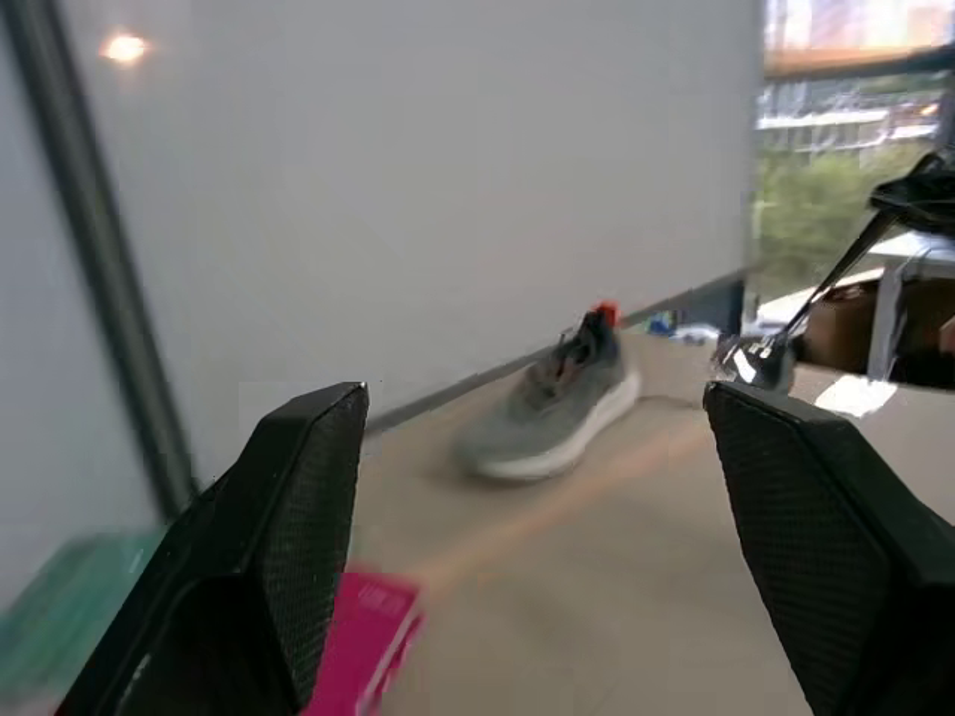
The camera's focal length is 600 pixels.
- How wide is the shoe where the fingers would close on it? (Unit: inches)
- about 3.9 in
